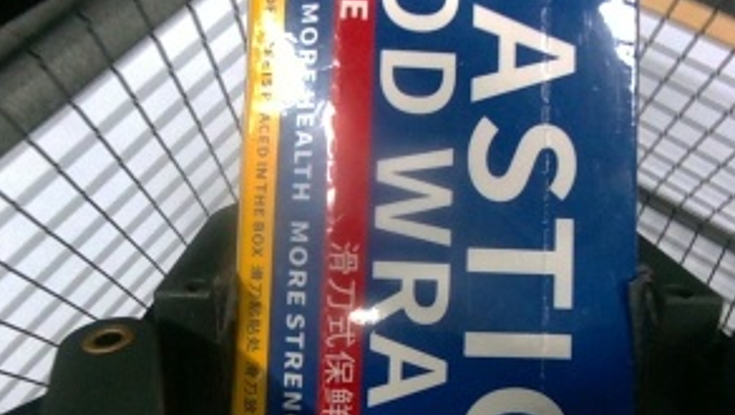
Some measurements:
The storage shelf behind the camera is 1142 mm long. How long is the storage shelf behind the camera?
The storage shelf behind the camera is 1142 mm long.
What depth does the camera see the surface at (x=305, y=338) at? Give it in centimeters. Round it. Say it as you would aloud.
six centimetres
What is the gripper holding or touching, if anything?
It seems to be holding a glossy blue box of plastic food wrap with red and yellow stripes.
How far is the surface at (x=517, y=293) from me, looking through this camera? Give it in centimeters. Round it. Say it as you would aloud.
six centimetres
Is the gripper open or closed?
It is partly open, with its dark jaws apart on either side of an object.
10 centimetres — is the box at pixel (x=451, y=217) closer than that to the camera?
yes
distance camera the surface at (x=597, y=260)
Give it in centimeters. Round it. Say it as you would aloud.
six centimetres
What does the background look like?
Dark wire mesh over white slats
